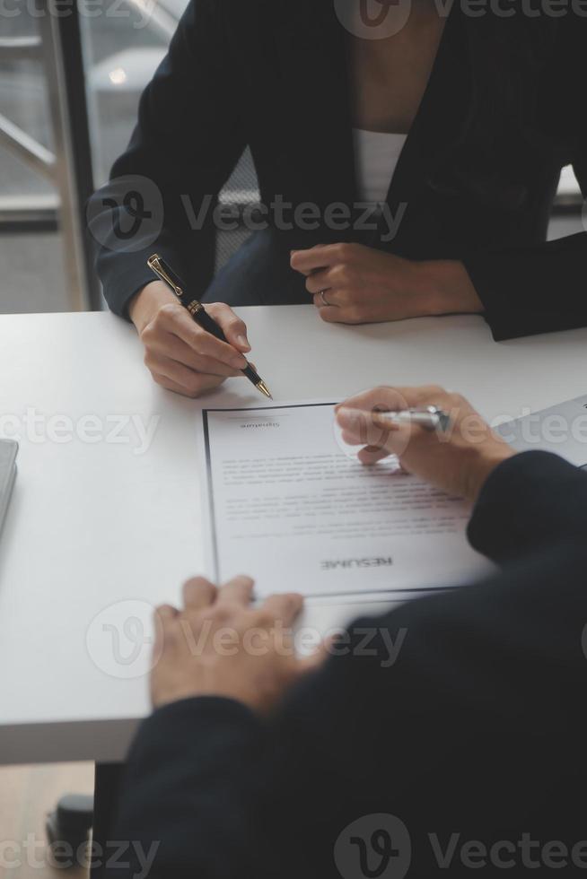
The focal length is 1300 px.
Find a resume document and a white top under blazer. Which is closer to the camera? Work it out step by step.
Resume document: pixel (322, 510), depth ≈ 91.6 cm
White top under blazer: pixel (376, 162), depth ≈ 128.1 cm
Depths: 91.6 < 128.1
Closer: resume document
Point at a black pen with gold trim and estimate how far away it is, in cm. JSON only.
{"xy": [199, 314], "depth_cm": 106.4}
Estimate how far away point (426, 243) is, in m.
1.292
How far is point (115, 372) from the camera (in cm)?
108.0
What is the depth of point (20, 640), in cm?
83.0
